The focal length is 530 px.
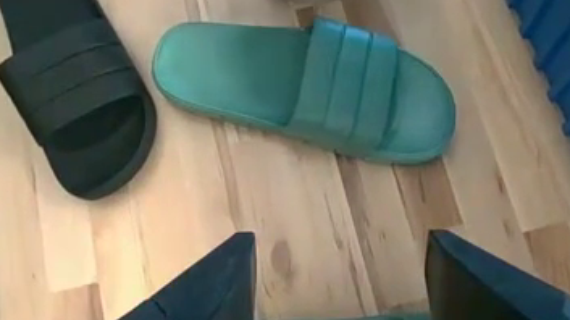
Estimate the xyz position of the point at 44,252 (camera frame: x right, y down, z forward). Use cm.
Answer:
(-21.1, 8.2, 46.0)

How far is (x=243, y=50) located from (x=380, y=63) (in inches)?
4.77

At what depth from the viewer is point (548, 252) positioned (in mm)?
424

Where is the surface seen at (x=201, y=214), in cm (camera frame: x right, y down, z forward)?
(-7.3, 4.7, 45.8)

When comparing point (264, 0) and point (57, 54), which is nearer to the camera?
point (57, 54)

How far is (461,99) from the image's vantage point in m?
0.466

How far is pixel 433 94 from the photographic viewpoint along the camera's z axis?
43.1cm

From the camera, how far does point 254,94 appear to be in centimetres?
45.2

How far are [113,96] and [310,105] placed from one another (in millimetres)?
166

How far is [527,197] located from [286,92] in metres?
0.223

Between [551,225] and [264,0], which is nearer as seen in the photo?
[551,225]

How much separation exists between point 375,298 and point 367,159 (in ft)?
0.380

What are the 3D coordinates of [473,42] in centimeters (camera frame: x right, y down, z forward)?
(17.5, -10.8, 48.1)

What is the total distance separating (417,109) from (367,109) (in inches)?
1.76

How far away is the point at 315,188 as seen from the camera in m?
0.456

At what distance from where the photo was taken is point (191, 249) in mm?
450

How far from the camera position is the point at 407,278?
0.429m

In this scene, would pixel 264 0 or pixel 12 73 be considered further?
pixel 264 0

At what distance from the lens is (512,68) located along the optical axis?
0.470 m

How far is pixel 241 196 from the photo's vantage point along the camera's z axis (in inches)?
18.07

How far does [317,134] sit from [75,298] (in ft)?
0.815
